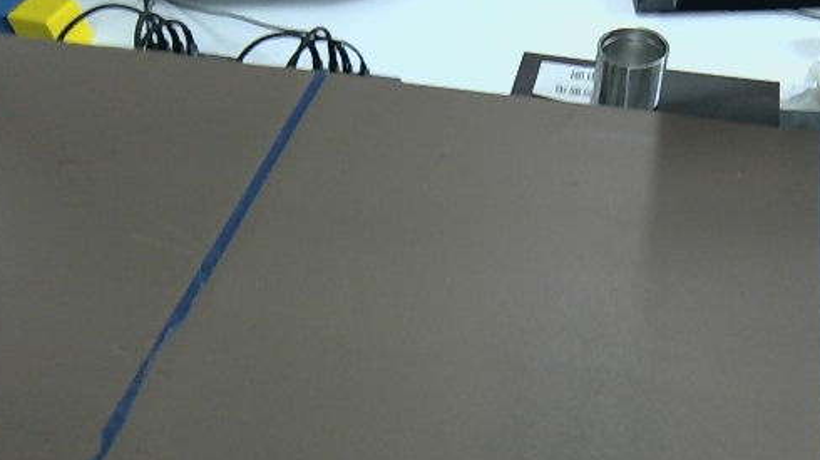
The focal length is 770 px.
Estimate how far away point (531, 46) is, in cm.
81.3
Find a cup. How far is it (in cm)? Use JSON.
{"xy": [631, 54], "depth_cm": 61.2}
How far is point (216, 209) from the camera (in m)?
0.538
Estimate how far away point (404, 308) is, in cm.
48.6
